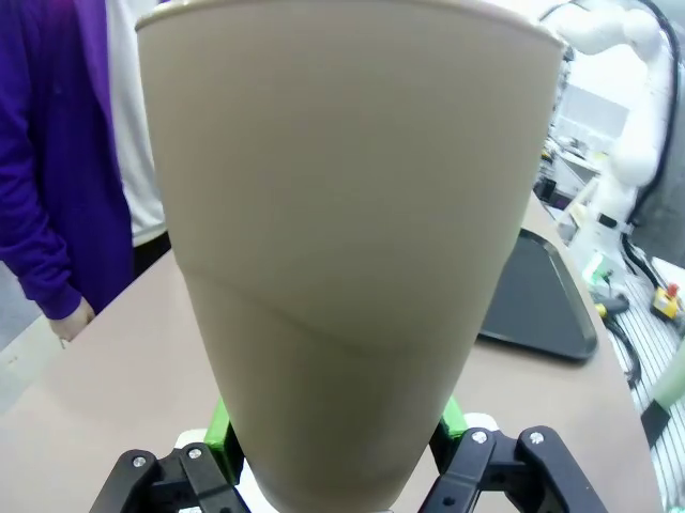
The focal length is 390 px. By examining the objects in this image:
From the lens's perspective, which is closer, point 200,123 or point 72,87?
point 200,123

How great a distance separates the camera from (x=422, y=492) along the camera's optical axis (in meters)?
0.246

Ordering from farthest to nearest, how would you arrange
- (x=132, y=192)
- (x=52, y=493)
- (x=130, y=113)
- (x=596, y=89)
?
(x=596, y=89) → (x=132, y=192) → (x=130, y=113) → (x=52, y=493)

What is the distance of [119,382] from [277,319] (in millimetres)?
285

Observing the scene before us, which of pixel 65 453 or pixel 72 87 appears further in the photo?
pixel 72 87

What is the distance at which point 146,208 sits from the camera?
24.23 inches

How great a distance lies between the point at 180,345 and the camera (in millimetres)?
327

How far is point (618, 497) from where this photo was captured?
0.236 metres

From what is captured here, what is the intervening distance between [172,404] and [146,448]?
4.5 cm

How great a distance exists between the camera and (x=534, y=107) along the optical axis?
57 mm

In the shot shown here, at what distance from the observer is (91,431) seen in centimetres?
23.2

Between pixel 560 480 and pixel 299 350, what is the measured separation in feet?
0.227

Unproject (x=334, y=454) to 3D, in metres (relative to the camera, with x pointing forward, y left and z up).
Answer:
(0.083, 0.000, -0.044)

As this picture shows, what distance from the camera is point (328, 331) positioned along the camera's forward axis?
0.064 meters

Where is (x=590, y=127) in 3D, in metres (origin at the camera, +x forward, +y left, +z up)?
(1.871, -1.520, 0.820)

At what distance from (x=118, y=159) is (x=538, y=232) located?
774 millimetres

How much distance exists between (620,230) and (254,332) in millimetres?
965

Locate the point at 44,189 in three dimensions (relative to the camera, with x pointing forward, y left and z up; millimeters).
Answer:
(458, 435, 113)

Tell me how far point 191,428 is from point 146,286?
187mm

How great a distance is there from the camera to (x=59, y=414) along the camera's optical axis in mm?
234

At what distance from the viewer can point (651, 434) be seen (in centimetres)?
45.1

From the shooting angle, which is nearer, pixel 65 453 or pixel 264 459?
pixel 264 459

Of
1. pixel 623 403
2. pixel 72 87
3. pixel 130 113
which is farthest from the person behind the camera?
pixel 130 113
